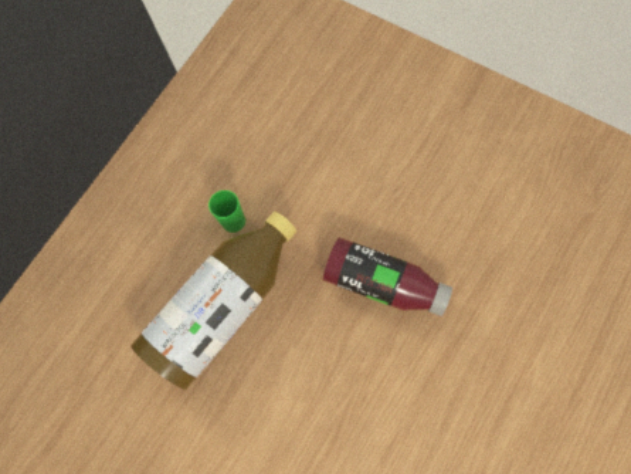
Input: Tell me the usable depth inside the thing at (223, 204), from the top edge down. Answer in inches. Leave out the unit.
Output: 1.7
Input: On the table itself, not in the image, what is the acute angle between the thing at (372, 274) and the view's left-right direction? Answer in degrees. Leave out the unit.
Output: 22
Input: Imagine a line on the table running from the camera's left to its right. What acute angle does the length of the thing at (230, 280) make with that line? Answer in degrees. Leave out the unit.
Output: 51
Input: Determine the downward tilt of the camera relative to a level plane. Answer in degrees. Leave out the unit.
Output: 70
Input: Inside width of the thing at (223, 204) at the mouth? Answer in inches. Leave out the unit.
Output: 1.1
